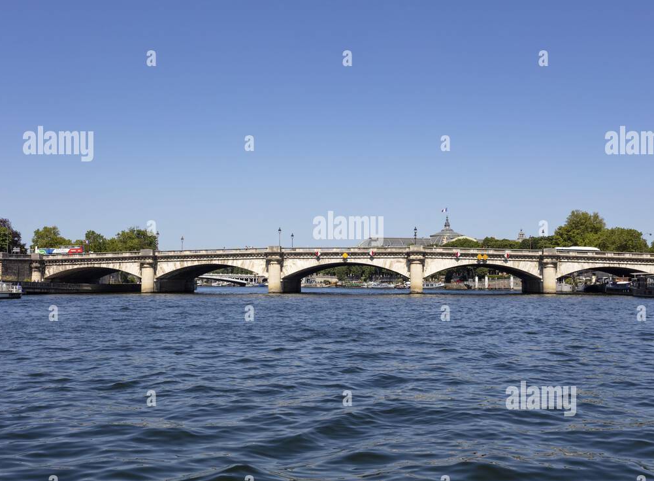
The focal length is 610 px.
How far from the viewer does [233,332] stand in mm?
34279

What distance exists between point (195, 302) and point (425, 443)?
6596 cm

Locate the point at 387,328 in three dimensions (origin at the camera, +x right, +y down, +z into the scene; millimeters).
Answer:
(3696, 5345, 36522)

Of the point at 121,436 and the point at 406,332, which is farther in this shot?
the point at 406,332

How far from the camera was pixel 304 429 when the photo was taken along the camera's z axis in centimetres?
1172

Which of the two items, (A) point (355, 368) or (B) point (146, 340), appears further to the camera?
(B) point (146, 340)

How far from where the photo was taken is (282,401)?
14.6 metres

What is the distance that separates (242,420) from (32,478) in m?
4.48

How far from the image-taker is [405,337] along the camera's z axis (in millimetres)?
30797

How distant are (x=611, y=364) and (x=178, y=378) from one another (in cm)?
1460

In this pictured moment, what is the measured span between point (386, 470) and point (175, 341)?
21952mm

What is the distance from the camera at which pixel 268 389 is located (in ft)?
53.4

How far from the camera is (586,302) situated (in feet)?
231

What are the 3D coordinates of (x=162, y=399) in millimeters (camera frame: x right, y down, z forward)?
(-4062, 3940, 15020)

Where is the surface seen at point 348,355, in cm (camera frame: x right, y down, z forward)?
(85, 453, 2363)

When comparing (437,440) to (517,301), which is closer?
(437,440)

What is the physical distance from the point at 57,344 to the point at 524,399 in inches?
855

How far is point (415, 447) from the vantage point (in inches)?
411

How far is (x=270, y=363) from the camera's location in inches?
854

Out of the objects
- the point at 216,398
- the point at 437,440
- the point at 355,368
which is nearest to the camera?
the point at 437,440

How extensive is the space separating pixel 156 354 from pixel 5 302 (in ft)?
175

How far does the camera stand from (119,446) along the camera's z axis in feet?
34.7

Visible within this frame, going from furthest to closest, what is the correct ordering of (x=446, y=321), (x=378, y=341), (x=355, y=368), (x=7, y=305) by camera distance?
(x=7, y=305) → (x=446, y=321) → (x=378, y=341) → (x=355, y=368)
